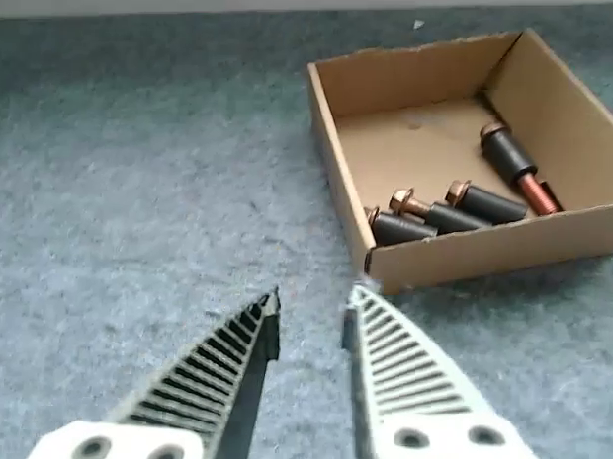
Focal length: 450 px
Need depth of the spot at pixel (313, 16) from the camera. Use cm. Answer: 42.0 centimeters
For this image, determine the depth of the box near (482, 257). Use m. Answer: 0.230 meters
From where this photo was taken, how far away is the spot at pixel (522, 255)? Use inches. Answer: 9.2 inches
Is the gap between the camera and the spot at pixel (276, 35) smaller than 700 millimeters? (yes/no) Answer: Yes
